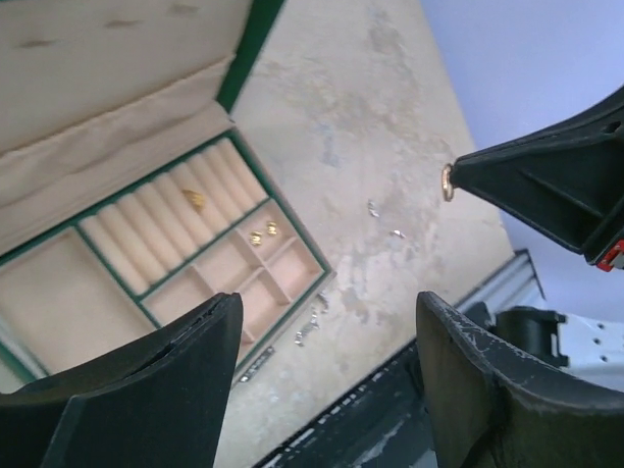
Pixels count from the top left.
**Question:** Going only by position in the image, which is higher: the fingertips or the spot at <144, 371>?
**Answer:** The fingertips

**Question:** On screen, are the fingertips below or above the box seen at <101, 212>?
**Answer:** Below

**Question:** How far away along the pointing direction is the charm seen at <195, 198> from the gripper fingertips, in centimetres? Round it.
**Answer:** About 16 centimetres

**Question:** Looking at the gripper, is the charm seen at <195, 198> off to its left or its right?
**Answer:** Left

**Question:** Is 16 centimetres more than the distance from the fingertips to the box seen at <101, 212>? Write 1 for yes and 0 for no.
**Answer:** 0

